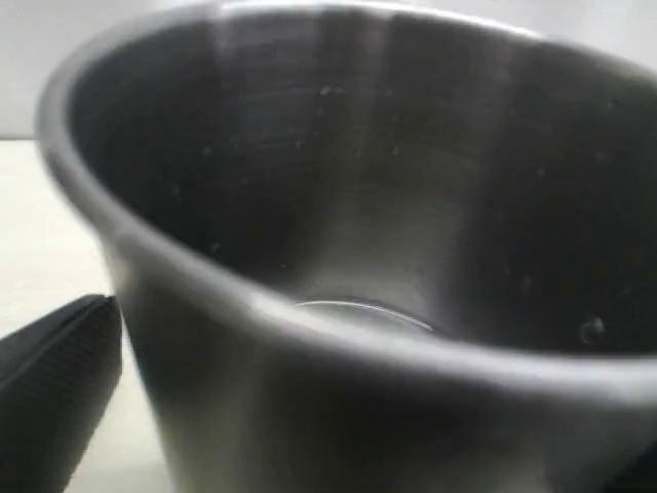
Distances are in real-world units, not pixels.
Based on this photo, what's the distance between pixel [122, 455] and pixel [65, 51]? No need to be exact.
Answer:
about 9 in
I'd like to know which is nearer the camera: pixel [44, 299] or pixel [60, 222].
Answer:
pixel [44, 299]
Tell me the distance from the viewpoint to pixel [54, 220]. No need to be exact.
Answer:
about 10 in
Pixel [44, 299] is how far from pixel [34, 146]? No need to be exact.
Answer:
about 6 in
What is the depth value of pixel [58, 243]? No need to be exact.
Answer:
about 10 in
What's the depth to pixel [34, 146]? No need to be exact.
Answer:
about 13 in
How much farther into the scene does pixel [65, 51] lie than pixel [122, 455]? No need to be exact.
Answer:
about 5 in
